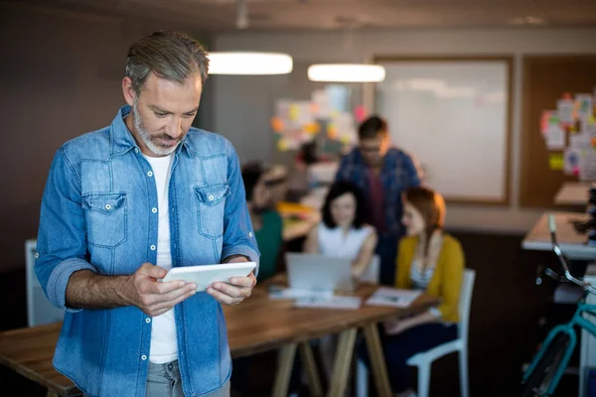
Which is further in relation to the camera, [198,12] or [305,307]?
[198,12]

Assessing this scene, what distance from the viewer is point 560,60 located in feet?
31.5

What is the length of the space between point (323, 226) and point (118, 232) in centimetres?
257

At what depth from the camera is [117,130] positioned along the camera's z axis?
1890 mm

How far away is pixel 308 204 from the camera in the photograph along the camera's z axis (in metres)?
6.96

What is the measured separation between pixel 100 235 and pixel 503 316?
4.69 m

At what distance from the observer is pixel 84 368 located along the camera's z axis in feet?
6.32

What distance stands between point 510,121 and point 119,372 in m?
8.71

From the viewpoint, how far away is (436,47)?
1001cm

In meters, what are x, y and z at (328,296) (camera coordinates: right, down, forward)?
(0.14, 0.46, 3.62)

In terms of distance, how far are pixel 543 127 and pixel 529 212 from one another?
3.63 ft

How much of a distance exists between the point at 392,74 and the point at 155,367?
8.76 meters

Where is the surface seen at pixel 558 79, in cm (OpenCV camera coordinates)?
(325, -148, 963)

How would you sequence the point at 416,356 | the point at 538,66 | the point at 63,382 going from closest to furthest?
the point at 63,382
the point at 416,356
the point at 538,66

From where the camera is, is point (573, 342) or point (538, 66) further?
point (538, 66)

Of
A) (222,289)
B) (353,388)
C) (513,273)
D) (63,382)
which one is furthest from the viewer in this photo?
(513,273)

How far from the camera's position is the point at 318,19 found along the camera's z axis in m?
8.64

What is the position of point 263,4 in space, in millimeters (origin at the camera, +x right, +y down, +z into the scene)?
(-317, -1795, 7145)

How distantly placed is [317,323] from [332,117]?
7446 millimetres

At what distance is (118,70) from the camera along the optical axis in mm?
8766

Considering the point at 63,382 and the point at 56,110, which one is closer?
the point at 63,382

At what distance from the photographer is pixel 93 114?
842 centimetres

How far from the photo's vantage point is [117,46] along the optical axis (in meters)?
8.72
